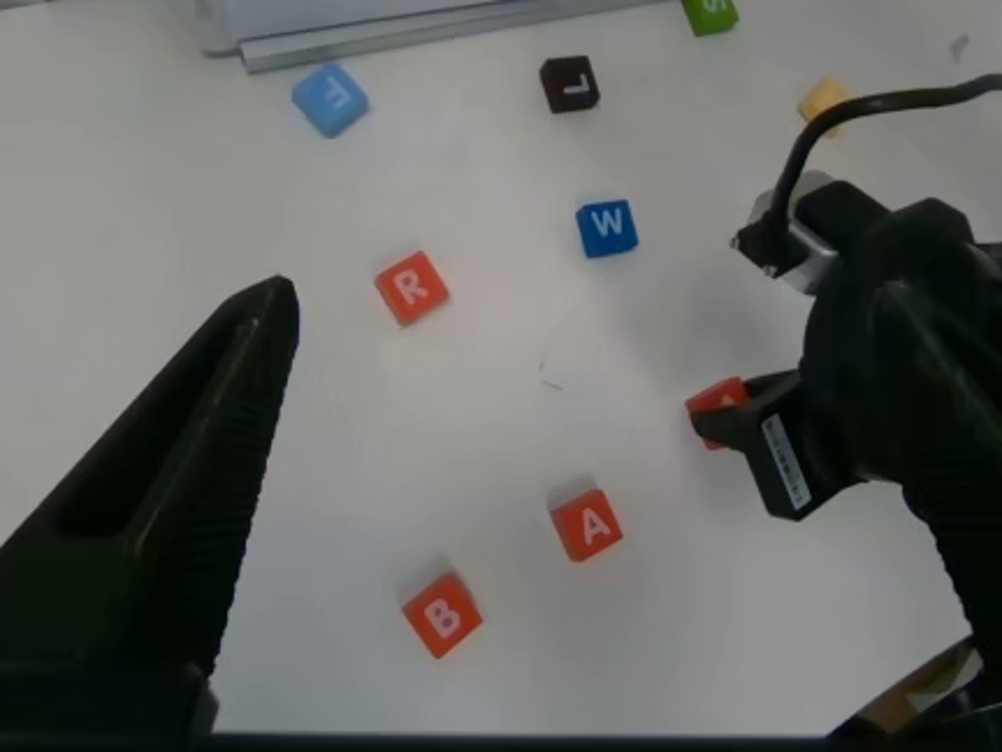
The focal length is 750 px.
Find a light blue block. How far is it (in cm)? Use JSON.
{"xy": [328, 96], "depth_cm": 41.2}
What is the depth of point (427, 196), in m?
0.43
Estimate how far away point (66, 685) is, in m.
0.06
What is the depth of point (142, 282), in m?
0.38
